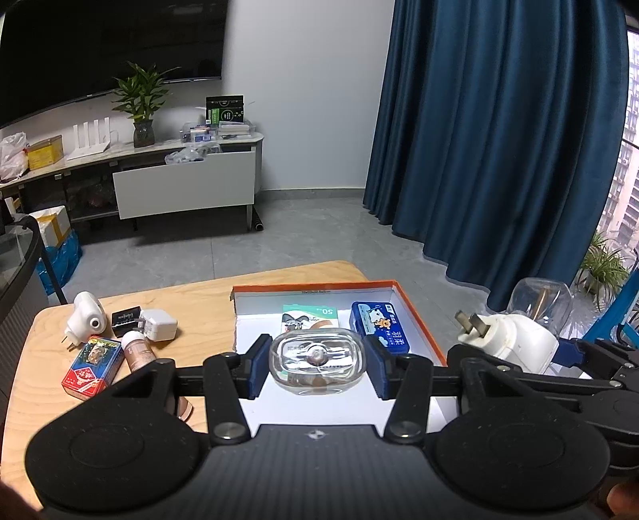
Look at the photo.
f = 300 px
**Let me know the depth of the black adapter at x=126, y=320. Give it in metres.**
0.343m

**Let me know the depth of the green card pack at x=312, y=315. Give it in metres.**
0.373m

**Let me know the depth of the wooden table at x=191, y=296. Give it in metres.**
0.433m

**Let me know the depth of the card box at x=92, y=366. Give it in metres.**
0.272m

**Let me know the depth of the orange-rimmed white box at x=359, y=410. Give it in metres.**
0.301m

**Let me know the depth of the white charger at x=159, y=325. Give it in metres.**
0.327m

